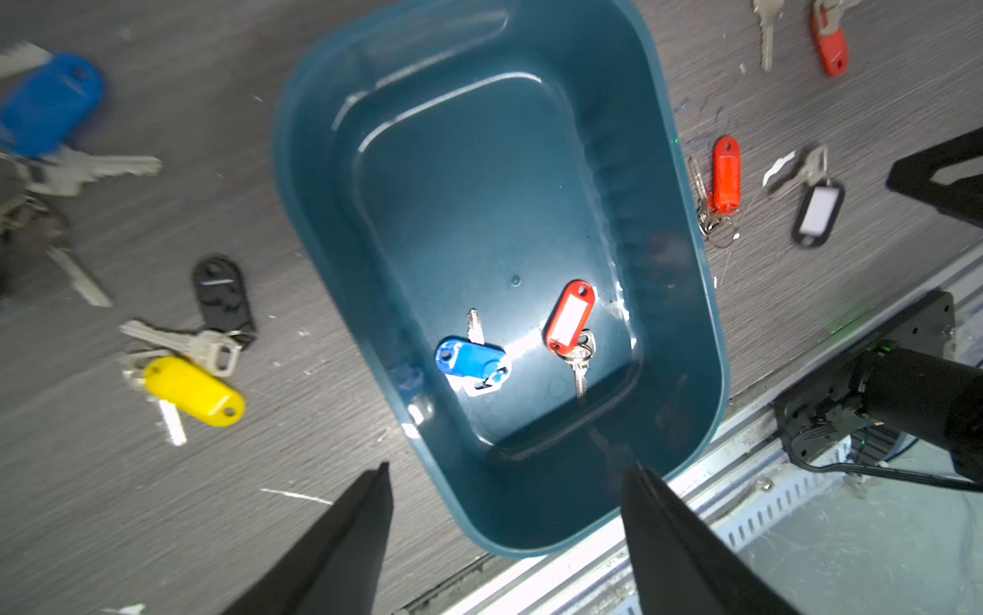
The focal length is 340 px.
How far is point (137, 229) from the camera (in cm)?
16.9
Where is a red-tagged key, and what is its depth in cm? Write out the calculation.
Pixel: (575, 306)
Endpoints: (554, 352), (585, 282)
Apparent size = √((585 - 554)² + (352 - 282)²) = 77 px
Real size ≈ 4.9 cm
Distance = focal length × real size / apparent size = 340 × 4.9 / 77 = 21.6 cm
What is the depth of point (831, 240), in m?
0.280
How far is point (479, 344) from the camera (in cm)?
21.8
